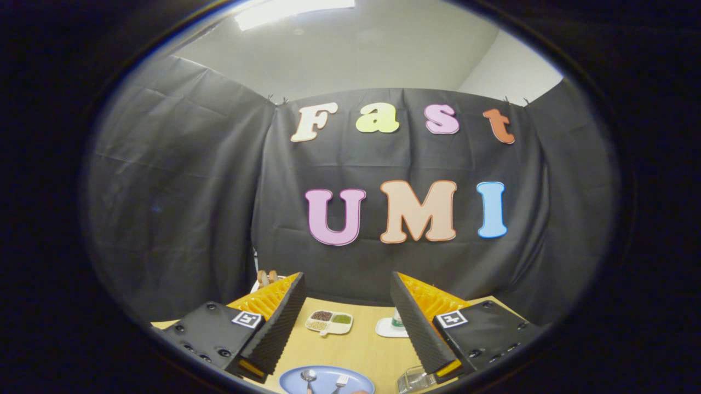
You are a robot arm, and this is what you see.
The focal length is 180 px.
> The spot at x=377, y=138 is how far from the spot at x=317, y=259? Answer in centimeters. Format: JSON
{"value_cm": 74.6}
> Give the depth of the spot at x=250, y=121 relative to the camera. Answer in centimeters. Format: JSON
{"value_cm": 87.1}
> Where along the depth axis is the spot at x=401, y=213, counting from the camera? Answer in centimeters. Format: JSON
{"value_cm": 75.9}
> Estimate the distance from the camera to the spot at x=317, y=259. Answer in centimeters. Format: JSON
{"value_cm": 80.4}
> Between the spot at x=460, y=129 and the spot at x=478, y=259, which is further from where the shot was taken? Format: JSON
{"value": "spot at x=460, y=129"}
